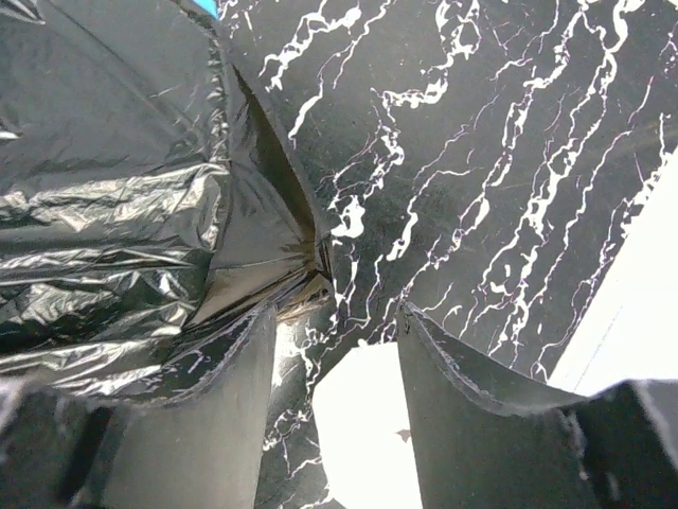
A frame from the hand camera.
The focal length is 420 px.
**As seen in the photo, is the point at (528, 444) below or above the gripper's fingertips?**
below

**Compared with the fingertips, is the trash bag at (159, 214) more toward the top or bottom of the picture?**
top

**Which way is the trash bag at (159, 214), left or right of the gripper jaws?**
left

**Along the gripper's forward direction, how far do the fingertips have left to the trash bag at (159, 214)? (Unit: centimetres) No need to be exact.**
1

